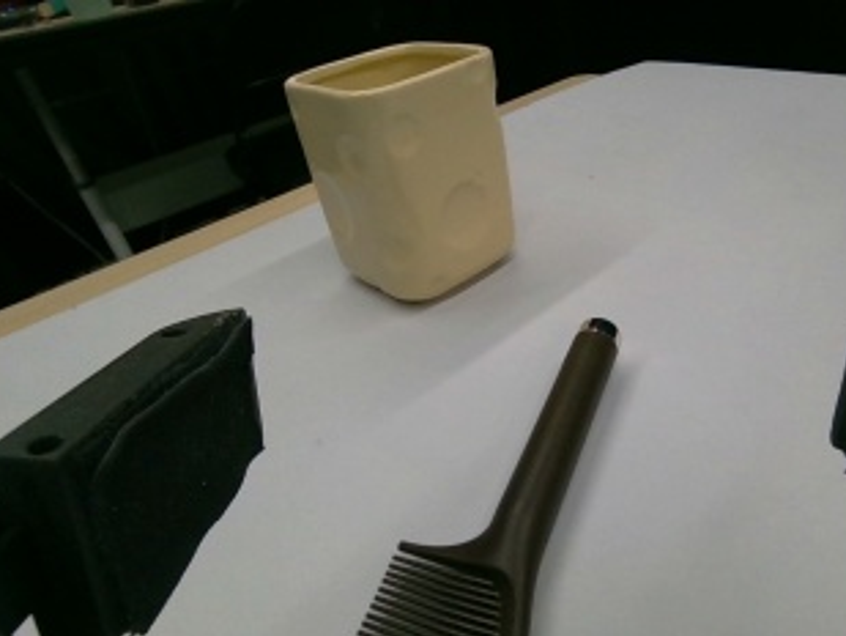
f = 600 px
[request] If you pan a magnifier upward starting at the photo's bottom edge, which of the cup or the comb does it pass over first? Return JSON.
[reply] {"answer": "the comb"}
[request] If detections are sorted by top-left-origin y in ascending order, which comes first, the comb or the cup? Return JSON.
[reply] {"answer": "the cup"}
